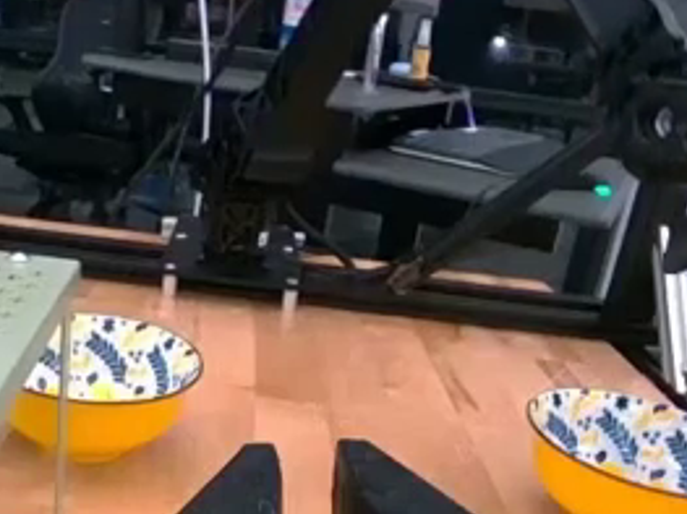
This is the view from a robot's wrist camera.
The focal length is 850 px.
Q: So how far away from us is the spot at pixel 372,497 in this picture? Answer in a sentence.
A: It's roughly 8.7 cm from the lens.
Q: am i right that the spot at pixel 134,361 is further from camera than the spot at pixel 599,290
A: no
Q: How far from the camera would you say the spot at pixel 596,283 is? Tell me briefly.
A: About 91.9 cm from the camera.
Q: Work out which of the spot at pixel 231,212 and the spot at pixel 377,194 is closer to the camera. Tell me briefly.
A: Looks like the spot at pixel 231,212.
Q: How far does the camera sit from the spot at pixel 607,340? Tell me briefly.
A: Estimated at 81.3 cm.
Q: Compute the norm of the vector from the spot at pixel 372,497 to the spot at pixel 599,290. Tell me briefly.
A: ~84.1 cm
